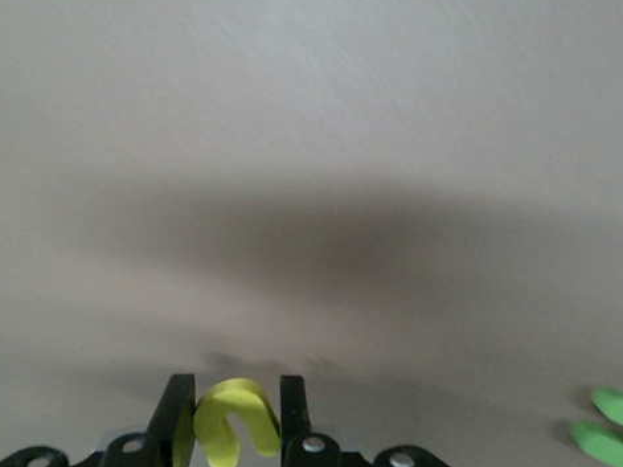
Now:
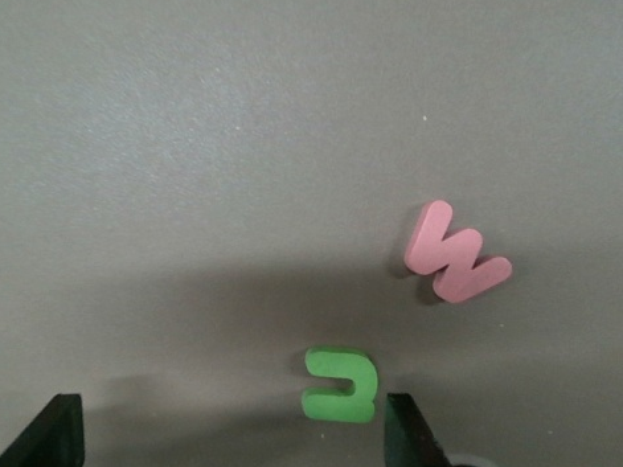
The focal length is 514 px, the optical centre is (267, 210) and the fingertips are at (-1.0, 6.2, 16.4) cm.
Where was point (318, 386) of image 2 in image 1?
[593, 422]
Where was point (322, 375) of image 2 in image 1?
[615, 419]
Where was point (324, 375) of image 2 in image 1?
[618, 420]
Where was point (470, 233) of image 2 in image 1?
out of view
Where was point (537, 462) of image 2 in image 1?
out of view
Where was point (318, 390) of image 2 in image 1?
[599, 429]
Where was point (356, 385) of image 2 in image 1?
out of view
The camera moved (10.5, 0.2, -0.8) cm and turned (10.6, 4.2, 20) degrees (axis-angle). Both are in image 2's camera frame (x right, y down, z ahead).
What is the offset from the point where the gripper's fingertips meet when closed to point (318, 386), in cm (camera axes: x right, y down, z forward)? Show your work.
Same point in image 1: (593, 422)
Lens distortion: small
Without the rotation = (593, 422) rotated by (-10.6, -4.2, -20) degrees = (634, 401)
Disparity in x = 634 - 318 = 316 px
Pixels from centre = 634 - 267 = 367 px
Depth = (focal length × move right - pixels from centre × move ahead) / disparity = (514 × 10.5 - 367 × (-0.8)) / 316 = (5397 - (-293.6)) / 316 = 5690.6 / 316 = 18.0 cm
Right of the camera = (x - centre x) × depth / focal length = (318 - 267) × 18.0 / 514 = 1.8 cm
Down from the camera = (y - centre y) × depth / focal length = (386 - 210) × 18.0 / 514 = 6.2 cm
Offset = (right, down, depth) - fingertips = (1.8, 6.2, 18.0) - (-1.0, 6.2, 16.4) = (2.8, 0.0, 1.6) cm
Is that point where the fingertips would close? no
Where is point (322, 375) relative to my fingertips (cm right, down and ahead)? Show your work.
Same point in image 1: (615, 419)
Lens distortion: small
Without the rotation = (615, 419) rotated by (-10.6, -4.2, -20) degrees = (652, 389)
Disparity in x = 652 - 322 = 330 px
Pixels from centre = 652 - 267 = 385 px
Depth = (focal length × move right - pixels from centre × move ahead) / disparity = (514 × 10.5 - 385 × (-0.8)) / 330 = (5397 - (-308)) / 330 = 5705 / 330 = 17.3 cm
Right of the camera = (x - centre x) × depth / focal length = (322 - 267) × 17.3 / 514 = 1.9 cm
Down from the camera = (y - centre y) × depth / focal length = (375 - 210) × 17.3 / 514 = 5.6 cm
Offset = (right, down, depth) - fingertips = (1.9, 5.6, 17.3) - (-1.0, 6.2, 16.4) = (2.9, -0.6, 0.9) cm
Is that point where the fingertips would close? maybe
